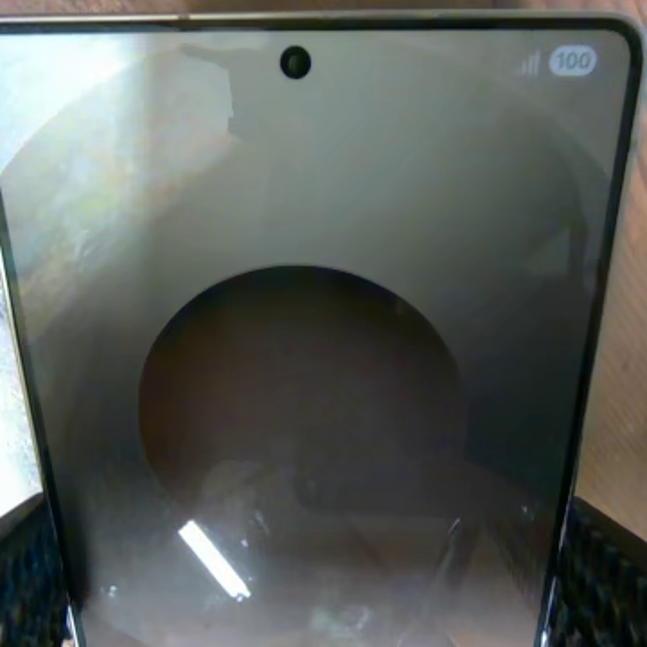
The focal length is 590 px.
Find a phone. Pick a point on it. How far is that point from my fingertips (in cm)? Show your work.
Where the fingertips would meet: pixel (314, 531), depth ≈ 9.5 cm
Phone: pixel (306, 189), depth ≈ 7.4 cm
Ahead = object depth - fingertip depth = 7.4 - 9.5 = -2.1 cm
Right of the fingertips ≈ -0.1 cm
Down from the fingertips ≈ -5.1 cm
Straight-line distance = sqrt(ahead^2 + right^2 + down^2) = sqrt((-2.1)^2 + (-0.1)^2 + (-5.1)^2) = 5.5 cm
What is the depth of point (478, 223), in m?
0.075
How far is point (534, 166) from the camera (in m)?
0.073
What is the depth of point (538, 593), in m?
0.094
